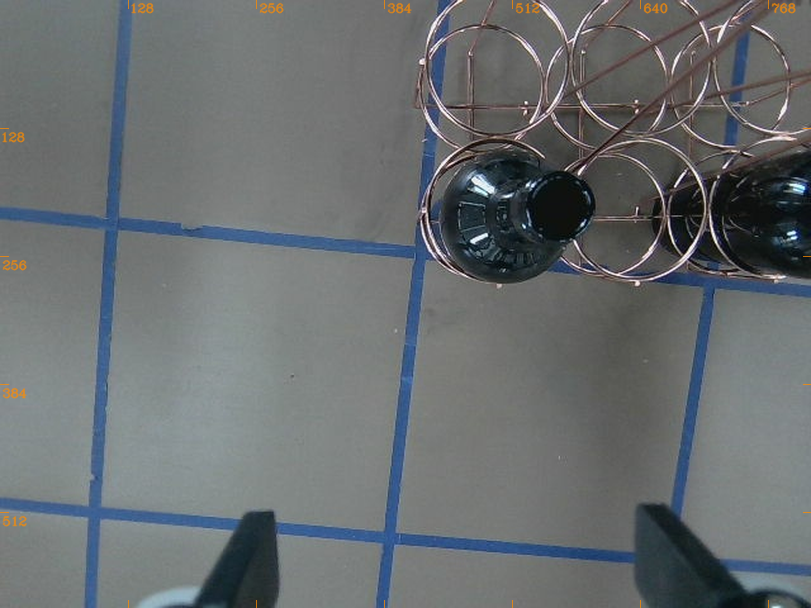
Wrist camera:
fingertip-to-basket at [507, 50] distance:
15.5in
